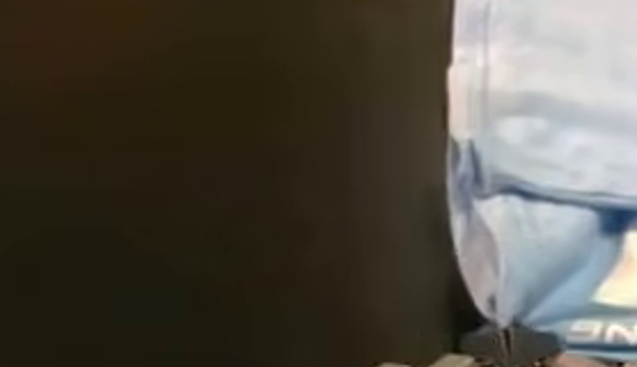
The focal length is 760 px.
Work out which of the point at x=516, y=276 and the point at x=255, y=216 is closer to the camera. the point at x=516, y=276
What's the camera's distance to the point at x=443, y=51? Measure in inches. Around 14.7 inches.
What's the depth to the point at x=466, y=191? Measure in inches. Estimated at 10.4 inches.
camera to the point at x=260, y=235 distance pls
Measure in inches. The point at x=260, y=235 sits about 11.2 inches away.
How far does the point at x=179, y=264 lie from the point of view of this shot? Measure in inches. 10.9 inches, roughly.
How far away does the point at x=315, y=159 sit from the point where this was shot? Measure in inches. About 12.4 inches.
